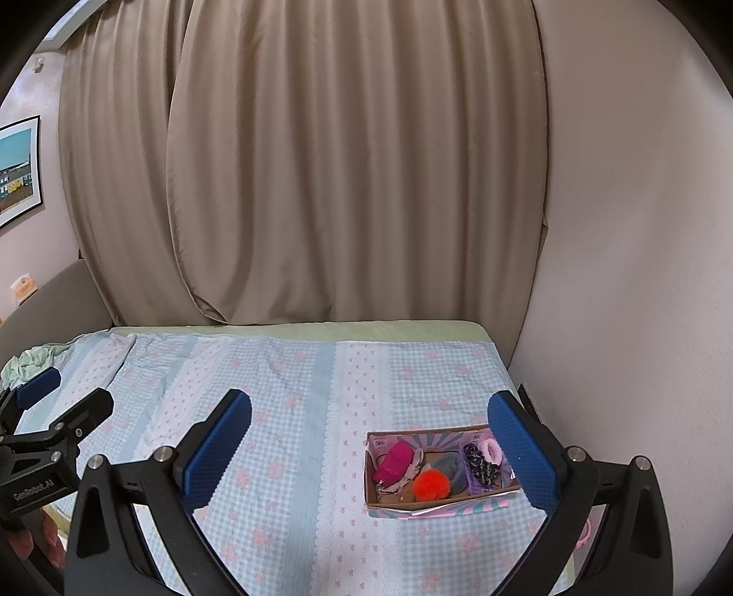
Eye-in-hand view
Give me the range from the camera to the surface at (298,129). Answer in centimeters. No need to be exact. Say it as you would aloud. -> seventy centimetres
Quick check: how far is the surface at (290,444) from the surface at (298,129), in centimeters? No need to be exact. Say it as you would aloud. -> eighty-seven centimetres
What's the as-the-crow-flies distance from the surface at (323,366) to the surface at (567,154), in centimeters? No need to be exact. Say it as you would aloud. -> ninety-nine centimetres
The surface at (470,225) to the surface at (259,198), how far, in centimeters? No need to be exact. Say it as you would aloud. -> seventy-one centimetres
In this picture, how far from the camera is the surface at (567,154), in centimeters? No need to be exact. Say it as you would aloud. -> fifty-seven centimetres
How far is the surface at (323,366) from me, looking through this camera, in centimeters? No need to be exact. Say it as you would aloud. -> eighty-five centimetres
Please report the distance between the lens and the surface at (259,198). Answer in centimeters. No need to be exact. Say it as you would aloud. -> eighty-two centimetres
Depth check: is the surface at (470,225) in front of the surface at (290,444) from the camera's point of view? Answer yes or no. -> no
